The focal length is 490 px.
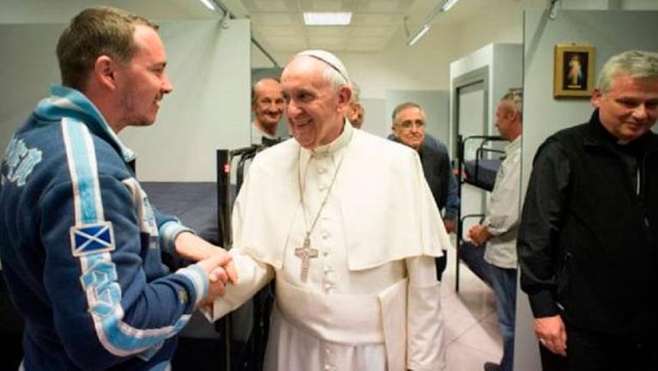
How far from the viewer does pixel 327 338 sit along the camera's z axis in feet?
4.85

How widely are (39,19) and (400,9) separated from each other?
3.92 metres

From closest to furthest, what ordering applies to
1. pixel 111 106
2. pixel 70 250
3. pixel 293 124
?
pixel 70 250, pixel 111 106, pixel 293 124

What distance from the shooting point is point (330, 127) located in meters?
1.51

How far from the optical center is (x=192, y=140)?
338 centimetres

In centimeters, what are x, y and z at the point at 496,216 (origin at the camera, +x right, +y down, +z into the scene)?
(98, 18, 288)

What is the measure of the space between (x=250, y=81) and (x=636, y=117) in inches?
88.9

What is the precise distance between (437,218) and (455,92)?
5.67 metres

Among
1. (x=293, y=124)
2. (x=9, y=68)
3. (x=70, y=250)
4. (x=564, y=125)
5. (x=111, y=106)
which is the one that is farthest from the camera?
(x=9, y=68)

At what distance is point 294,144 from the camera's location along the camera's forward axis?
1.64 m

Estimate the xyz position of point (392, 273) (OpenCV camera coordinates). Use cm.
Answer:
(20, 27, 153)

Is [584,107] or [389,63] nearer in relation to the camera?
[584,107]

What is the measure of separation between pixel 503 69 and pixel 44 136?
5209mm

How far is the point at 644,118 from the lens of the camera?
163 centimetres

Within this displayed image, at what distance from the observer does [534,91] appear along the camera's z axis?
2492mm

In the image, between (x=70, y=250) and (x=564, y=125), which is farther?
(x=564, y=125)

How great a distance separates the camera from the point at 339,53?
8961 mm

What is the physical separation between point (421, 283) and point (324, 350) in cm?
36

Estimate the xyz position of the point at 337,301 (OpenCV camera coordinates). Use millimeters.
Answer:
(25, 345, 1459)

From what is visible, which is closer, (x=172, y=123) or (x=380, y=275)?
(x=380, y=275)

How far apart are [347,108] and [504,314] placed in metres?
1.94

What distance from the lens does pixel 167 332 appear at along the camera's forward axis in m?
0.96

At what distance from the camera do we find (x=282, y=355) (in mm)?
1575
